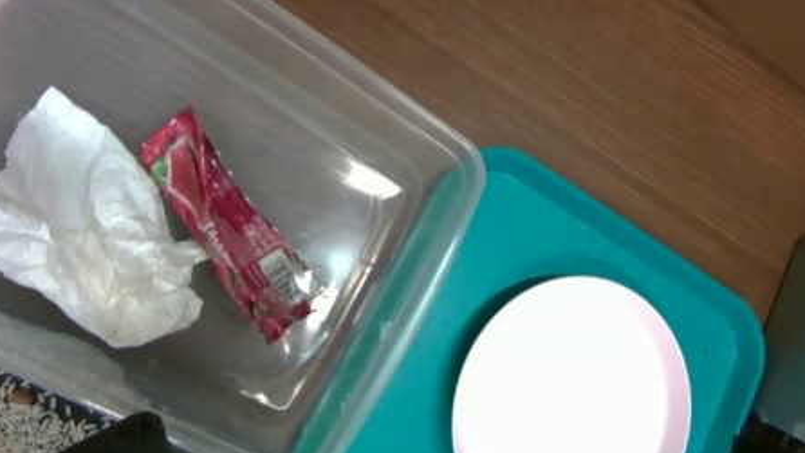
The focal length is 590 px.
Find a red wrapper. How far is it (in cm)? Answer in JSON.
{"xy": [226, 228], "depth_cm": 32.0}
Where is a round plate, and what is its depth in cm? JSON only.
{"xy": [569, 414], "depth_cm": 41.5}
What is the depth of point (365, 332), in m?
0.362
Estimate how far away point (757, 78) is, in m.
0.502
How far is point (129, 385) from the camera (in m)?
0.316
